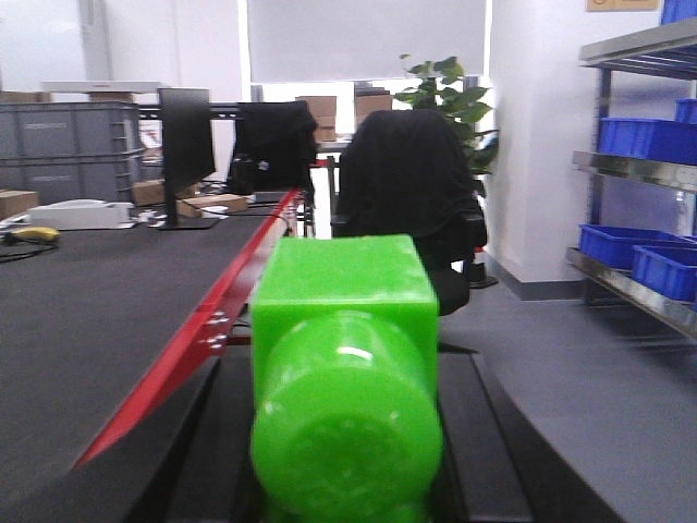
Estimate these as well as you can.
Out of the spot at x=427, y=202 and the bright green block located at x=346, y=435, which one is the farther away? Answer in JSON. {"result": "spot at x=427, y=202"}
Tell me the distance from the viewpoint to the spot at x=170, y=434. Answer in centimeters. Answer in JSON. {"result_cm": 8.7}
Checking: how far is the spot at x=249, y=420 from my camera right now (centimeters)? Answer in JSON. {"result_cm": 9.5}
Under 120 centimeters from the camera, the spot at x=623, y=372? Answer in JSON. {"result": false}
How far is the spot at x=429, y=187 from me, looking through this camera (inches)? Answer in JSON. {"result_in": 90.4}
